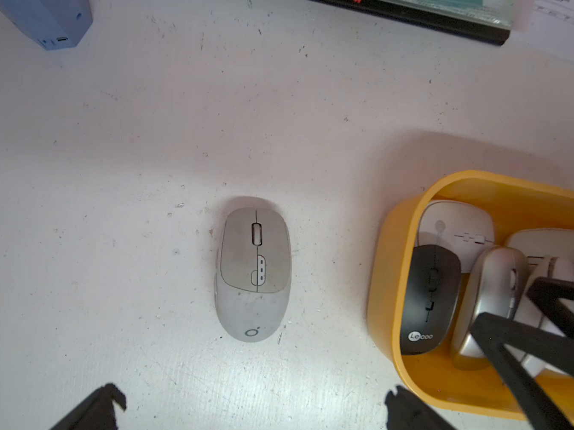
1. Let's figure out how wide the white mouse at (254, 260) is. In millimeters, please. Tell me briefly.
The white mouse at (254, 260) is roughly 60 mm across.
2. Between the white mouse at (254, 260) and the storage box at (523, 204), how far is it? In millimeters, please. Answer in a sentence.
The straight-line distance between the storage box at (523, 204) and the white mouse at (254, 260) is 219 mm.
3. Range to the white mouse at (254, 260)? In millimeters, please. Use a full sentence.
The distance between the camera and the white mouse at (254, 260) comes out to 226 mm.
